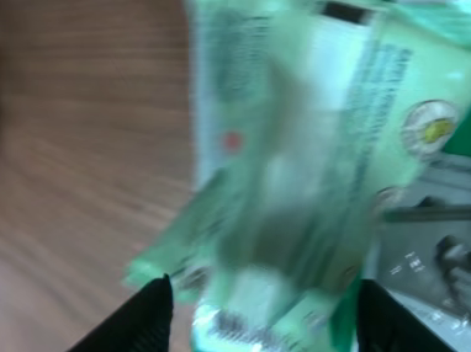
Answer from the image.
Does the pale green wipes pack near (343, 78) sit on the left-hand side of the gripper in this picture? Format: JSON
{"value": false}
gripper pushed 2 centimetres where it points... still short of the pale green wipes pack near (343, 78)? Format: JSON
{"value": false}
